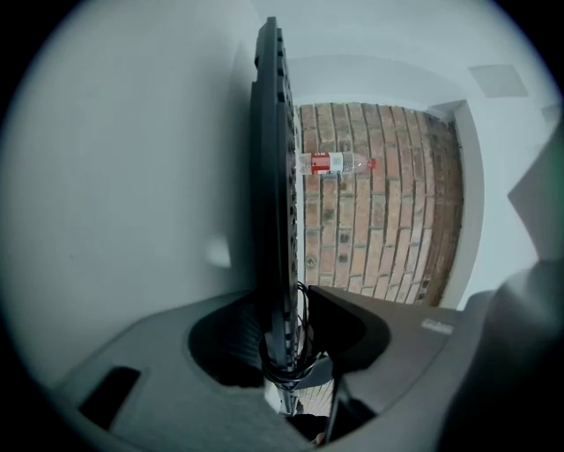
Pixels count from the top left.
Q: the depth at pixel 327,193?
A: The depth is 465 millimetres.
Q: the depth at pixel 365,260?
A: The depth is 470 millimetres.
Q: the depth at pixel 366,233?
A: The depth is 454 millimetres.
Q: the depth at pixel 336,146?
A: The depth is 428 millimetres.
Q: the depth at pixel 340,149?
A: The depth is 426 millimetres.
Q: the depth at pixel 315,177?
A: The depth is 465 millimetres.
